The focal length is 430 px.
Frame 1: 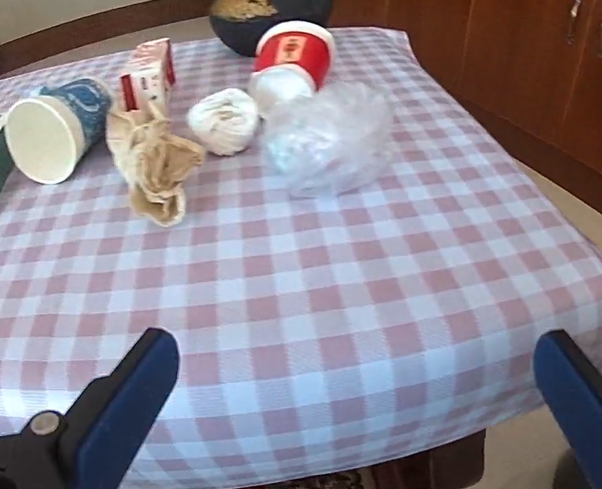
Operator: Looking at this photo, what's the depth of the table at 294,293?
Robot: 201 millimetres
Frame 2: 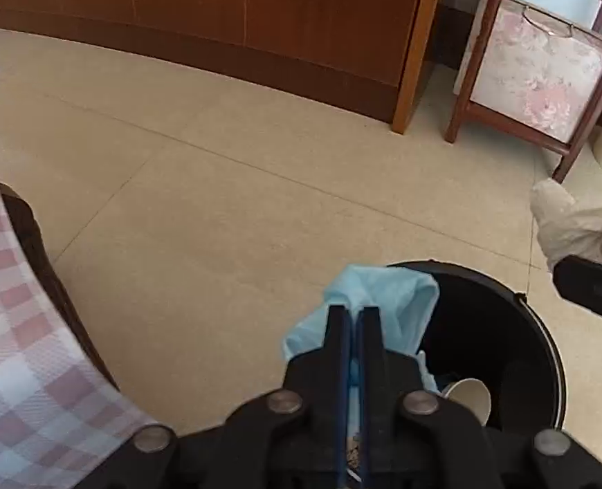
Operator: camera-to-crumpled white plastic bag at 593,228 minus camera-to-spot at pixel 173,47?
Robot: -898 millimetres
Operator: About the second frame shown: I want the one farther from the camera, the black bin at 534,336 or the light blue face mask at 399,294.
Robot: the black bin
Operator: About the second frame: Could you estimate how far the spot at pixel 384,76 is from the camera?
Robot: 842 millimetres
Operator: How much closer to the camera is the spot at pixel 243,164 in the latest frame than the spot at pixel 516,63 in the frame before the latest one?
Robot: 143 millimetres
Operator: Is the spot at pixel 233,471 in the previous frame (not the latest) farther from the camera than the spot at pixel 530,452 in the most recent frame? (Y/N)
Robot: Y
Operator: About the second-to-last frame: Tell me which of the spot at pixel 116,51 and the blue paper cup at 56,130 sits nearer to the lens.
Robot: the blue paper cup at 56,130
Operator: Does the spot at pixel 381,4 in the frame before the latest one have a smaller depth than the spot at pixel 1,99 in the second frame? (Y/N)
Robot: N
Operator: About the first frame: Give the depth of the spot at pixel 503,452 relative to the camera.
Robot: 533 millimetres
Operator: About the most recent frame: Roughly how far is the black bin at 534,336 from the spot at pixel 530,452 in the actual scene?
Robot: 349 millimetres
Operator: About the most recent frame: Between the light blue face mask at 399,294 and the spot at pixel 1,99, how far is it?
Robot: 1337 millimetres
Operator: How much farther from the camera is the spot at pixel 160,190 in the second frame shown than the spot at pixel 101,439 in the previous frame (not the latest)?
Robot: 708 millimetres
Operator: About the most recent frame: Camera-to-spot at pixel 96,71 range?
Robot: 1053 millimetres
